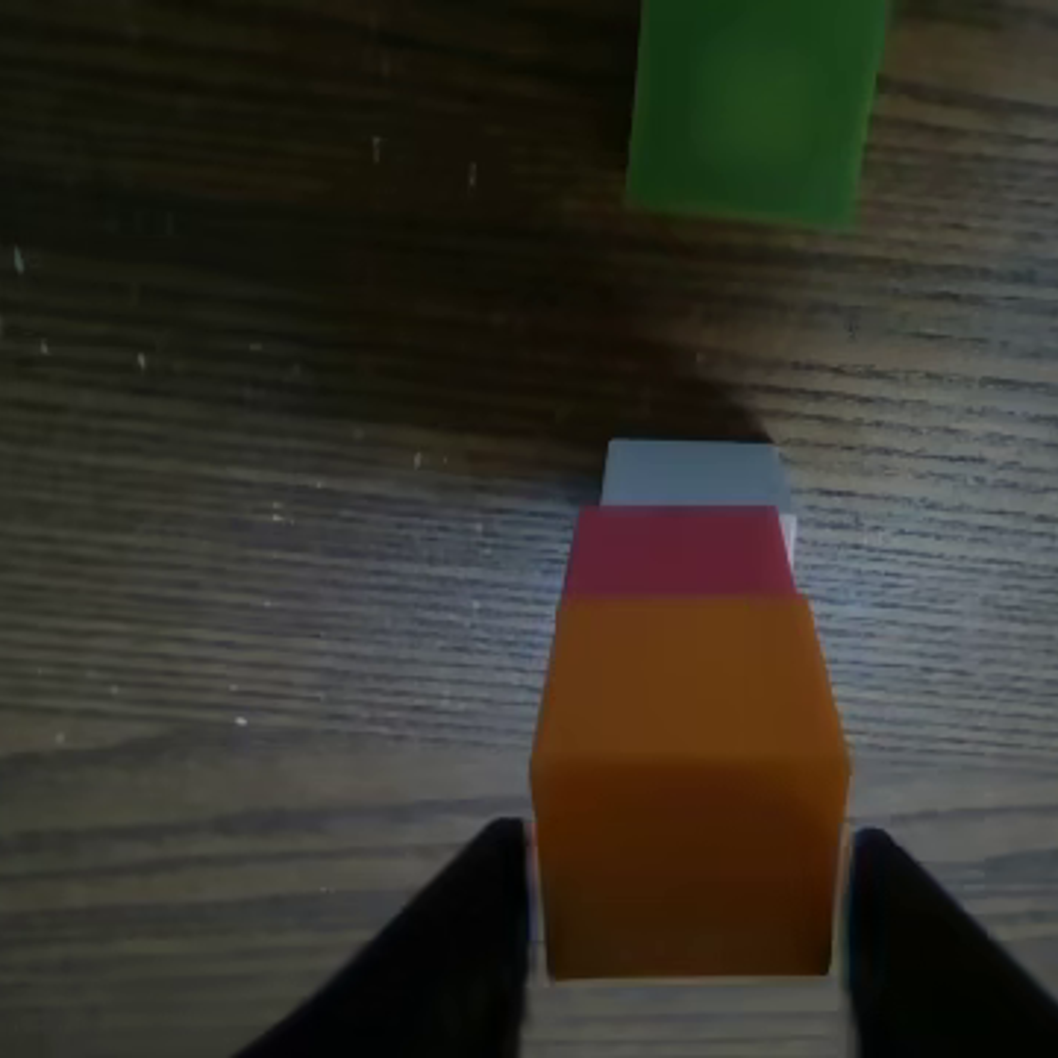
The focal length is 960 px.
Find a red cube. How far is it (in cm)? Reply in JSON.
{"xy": [683, 553], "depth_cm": 10.9}
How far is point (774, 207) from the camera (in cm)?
10.5
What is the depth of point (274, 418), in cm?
14.3
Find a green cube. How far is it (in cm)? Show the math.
Position in the image: (756, 107)
Edges: (636, 95), (868, 116)
Apparent size = sqrt((868 - 636)^2 + (116 - 95)^2) = 233 px
Physical size ≈ 2.5 cm
Depth = focal length * physical size / apparent size = 960 * 2.5 / 233 = 10.3 cm
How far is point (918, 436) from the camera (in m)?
0.147
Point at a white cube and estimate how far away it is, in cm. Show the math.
Position in the image: (697, 468)
Edges: (610, 451), (794, 506)
Apparent size = sqrt((794 - 610)^2 + (506 - 451)^2) = 192 px
Physical size ≈ 2.9 cm
Depth = focal length * physical size / apparent size = 960 * 2.9 / 192 = 14.5 cm
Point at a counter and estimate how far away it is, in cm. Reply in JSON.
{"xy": [107, 589], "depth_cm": 15.5}
